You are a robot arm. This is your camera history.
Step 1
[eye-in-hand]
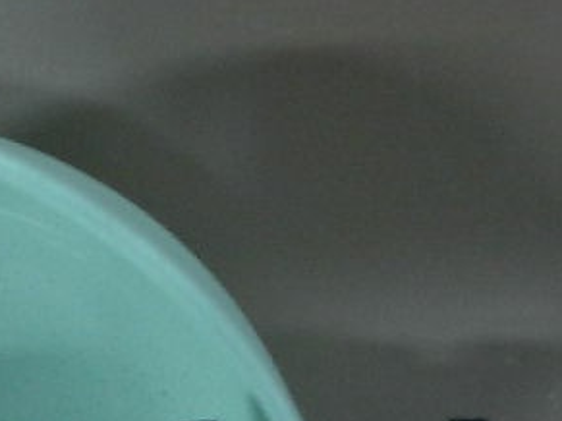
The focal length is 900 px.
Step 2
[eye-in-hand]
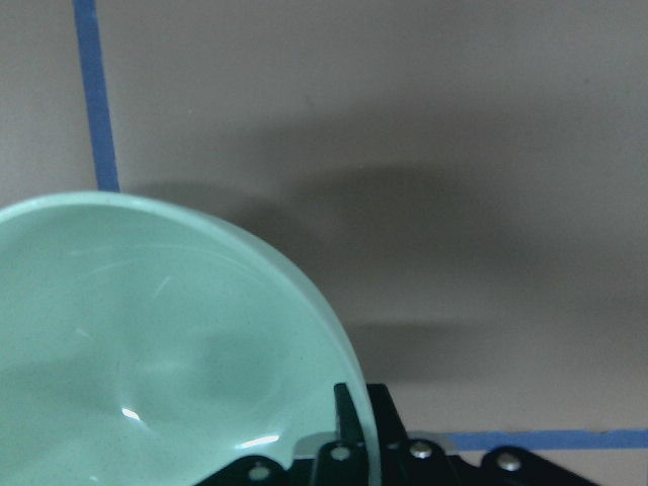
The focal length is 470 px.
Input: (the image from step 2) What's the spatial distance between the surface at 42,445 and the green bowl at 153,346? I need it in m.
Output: 0.06 metres
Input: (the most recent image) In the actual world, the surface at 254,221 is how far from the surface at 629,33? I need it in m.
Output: 0.16 metres
